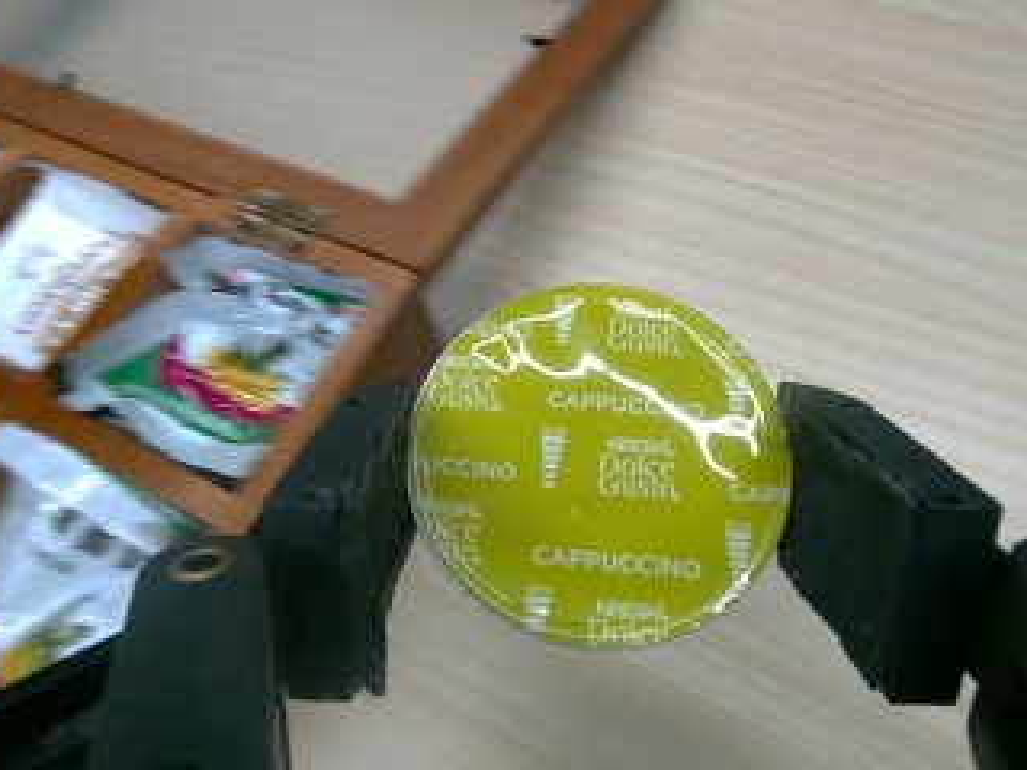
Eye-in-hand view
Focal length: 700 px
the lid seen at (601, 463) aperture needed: 5 cm
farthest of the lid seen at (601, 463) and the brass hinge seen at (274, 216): The brass hinge
